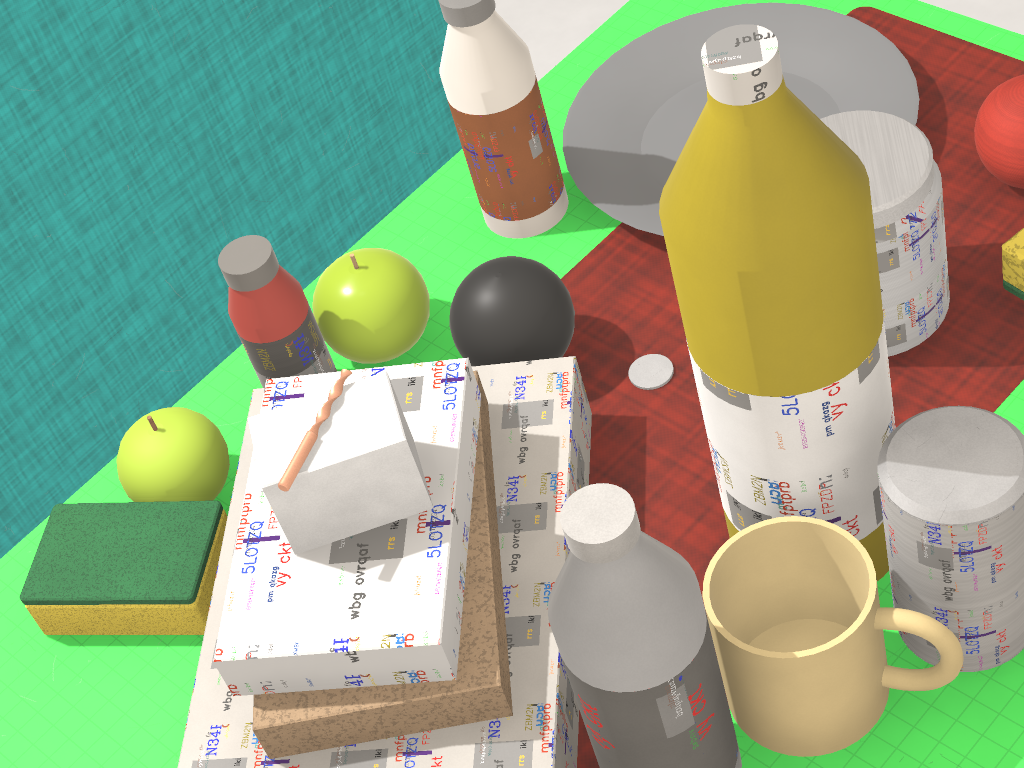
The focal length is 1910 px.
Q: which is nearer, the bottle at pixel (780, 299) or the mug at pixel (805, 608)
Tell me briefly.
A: Going with the bottle.
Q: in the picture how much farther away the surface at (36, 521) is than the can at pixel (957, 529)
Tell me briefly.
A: By about 27.2 in.
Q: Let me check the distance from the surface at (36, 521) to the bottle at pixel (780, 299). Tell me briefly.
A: About 34.6 in, straight-line.
